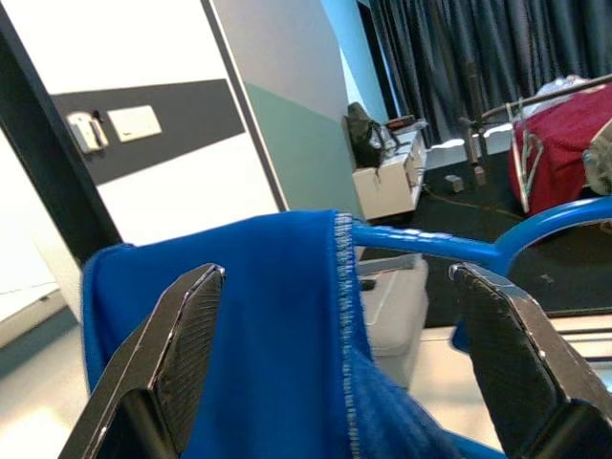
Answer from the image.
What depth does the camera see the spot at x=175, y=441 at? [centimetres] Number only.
8.1
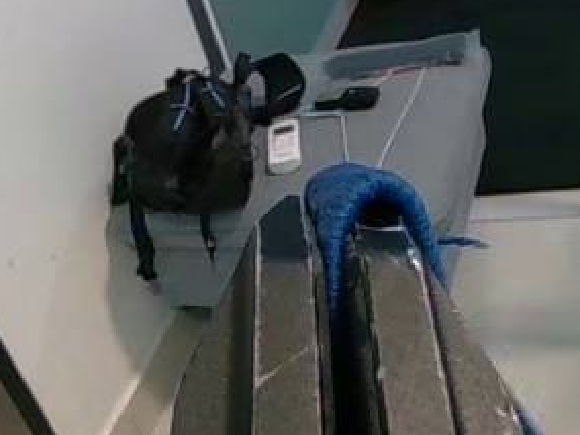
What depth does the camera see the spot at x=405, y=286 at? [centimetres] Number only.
8.2
